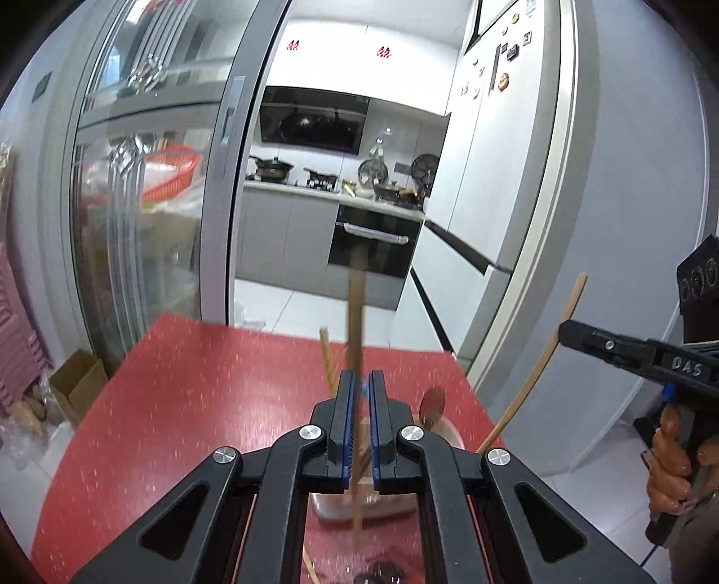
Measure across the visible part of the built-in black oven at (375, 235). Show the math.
Physical span: about 42.4 cm
Edge pixels: (368, 269), (380, 213)
Apparent span = sqrt((380 - 368)^2 + (269 - 213)^2) = 57 px
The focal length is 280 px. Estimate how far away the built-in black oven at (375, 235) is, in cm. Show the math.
Depth = focal length * physical span / apparent span = 280 * 42.4 / 57 = 208.3 cm
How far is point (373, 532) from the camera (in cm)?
26.3
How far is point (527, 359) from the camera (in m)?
0.562
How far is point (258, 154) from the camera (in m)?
2.066
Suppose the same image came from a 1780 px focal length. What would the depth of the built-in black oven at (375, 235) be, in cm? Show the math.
Depth = focal length * physical span / apparent span = 1780 * 42.4 / 57 = 1324.1 cm
